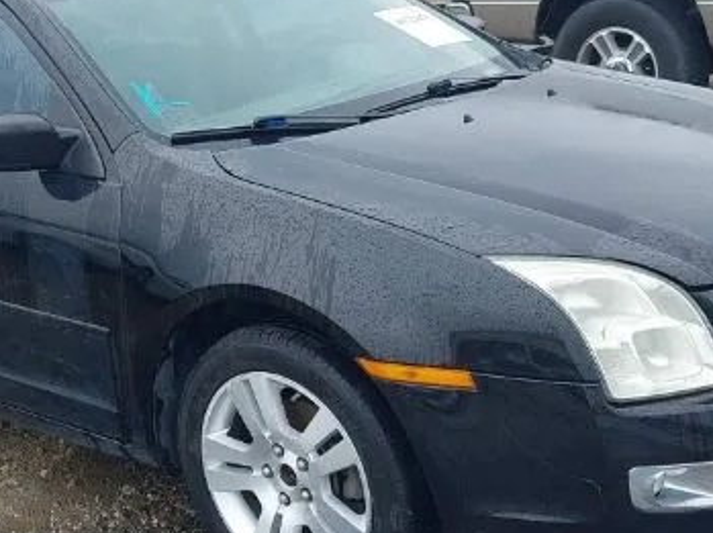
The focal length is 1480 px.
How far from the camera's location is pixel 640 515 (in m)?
3.12

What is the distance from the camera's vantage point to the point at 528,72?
181 inches

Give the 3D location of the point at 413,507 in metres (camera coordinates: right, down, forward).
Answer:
(0.12, 0.53, 3.29)

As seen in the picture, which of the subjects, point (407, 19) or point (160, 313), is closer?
point (160, 313)

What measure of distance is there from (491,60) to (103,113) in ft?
4.59

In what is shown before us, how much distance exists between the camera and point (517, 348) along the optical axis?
311cm

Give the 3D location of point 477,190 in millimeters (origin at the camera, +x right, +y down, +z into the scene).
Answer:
(273, -174, 3426)

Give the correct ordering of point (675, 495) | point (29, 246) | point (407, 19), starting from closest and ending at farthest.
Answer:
point (675, 495) → point (29, 246) → point (407, 19)

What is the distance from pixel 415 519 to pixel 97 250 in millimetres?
1087

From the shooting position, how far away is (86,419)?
13.0ft

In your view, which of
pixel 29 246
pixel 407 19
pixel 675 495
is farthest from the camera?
pixel 407 19

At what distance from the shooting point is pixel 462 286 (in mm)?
3175

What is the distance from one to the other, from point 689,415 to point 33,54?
2.02 meters

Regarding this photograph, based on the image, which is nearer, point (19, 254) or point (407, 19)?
point (19, 254)

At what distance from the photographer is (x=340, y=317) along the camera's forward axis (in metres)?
3.27

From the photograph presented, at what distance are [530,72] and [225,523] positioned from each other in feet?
5.85

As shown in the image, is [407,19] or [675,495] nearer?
[675,495]

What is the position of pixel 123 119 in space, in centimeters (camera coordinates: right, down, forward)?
(-61, -38, 381)

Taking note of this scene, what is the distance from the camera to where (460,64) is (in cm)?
455

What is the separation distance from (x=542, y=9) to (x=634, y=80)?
3855mm

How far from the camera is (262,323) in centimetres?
349

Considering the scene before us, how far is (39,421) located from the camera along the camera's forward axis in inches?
162

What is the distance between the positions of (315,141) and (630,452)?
1.18 meters
